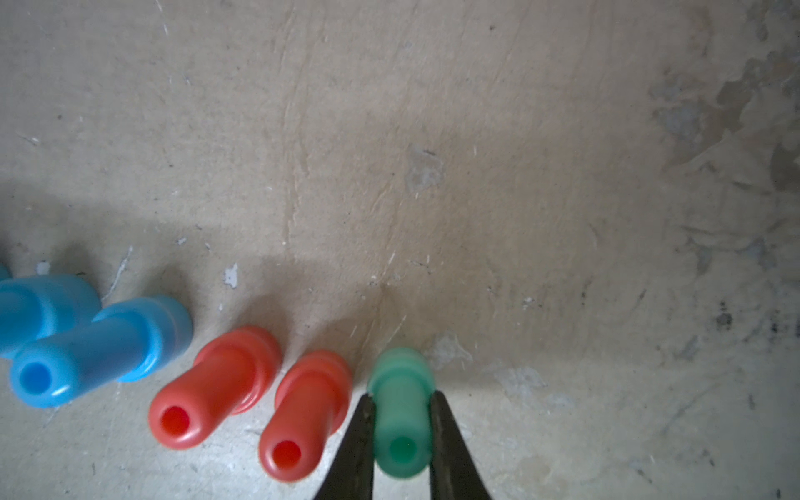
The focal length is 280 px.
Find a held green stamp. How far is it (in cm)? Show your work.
Position in the image: (400, 424)
Edges: (375, 416), (429, 410)
Size in the image = sqrt((429 - 375)^2 + (416 - 410)^2) = 54 px
Real size ≈ 1.6 cm
Depth = focal length * real size / size in the image = 280 * 1.6 / 54 = 8.3 cm
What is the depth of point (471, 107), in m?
0.113
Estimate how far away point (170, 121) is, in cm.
10.9
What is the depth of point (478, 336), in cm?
11.6
